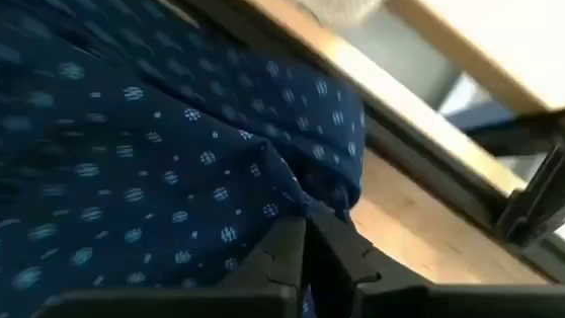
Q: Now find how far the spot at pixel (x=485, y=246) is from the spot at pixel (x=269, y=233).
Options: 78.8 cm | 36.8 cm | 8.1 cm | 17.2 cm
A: 17.2 cm
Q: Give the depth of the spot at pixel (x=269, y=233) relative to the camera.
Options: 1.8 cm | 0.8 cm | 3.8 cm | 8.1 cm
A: 8.1 cm
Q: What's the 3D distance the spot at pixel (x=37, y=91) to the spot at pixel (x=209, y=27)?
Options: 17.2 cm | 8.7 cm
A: 8.7 cm
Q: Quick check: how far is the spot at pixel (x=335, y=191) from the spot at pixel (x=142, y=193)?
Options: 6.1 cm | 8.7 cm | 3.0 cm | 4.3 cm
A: 8.7 cm
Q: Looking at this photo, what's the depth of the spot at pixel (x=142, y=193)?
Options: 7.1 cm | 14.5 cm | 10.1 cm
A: 14.5 cm
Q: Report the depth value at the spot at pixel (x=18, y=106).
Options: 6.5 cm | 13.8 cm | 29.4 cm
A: 13.8 cm
